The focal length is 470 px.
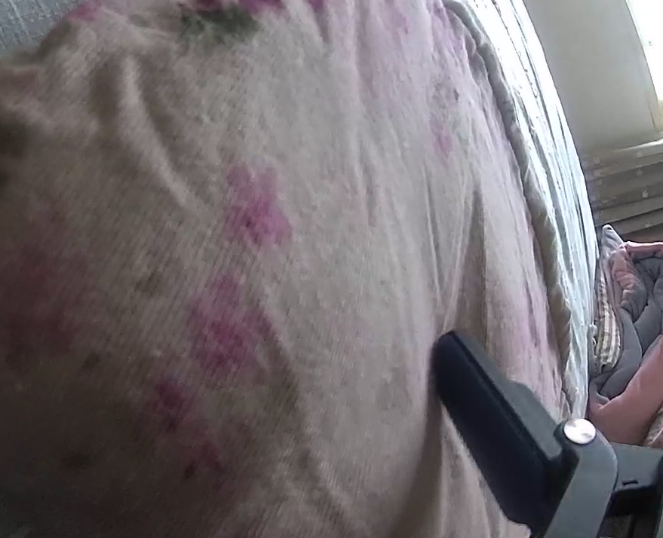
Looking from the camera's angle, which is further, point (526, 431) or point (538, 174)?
point (538, 174)

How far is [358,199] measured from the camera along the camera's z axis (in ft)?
0.333

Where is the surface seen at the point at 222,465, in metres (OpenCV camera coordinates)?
(-0.016, 0.032, 0.069)

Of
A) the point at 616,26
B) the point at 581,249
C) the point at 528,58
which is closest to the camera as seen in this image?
the point at 528,58

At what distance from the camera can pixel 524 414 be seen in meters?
0.090

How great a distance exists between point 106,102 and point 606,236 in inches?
68.61

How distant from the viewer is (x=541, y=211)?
0.283 meters

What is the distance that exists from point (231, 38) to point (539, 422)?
0.332 ft

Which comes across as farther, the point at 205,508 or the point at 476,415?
the point at 476,415

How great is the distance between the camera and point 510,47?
0.712m

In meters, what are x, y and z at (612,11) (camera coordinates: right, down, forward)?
(1.544, -1.214, 1.805)

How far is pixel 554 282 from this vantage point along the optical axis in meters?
0.300

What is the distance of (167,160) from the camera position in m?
0.069

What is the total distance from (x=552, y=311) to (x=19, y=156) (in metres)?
0.328

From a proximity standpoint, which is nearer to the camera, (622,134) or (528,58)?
(528,58)

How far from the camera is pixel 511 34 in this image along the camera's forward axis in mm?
776

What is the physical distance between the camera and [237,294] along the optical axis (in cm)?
7.4

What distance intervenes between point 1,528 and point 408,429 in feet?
0.367

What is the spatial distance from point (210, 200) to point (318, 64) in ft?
0.156

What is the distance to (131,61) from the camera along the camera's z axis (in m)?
0.068

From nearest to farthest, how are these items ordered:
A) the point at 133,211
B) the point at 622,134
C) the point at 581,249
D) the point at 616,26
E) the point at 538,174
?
the point at 133,211, the point at 538,174, the point at 581,249, the point at 616,26, the point at 622,134

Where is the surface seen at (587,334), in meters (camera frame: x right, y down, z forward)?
(0.633, 0.177, 1.007)

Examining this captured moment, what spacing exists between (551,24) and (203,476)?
8.518 ft
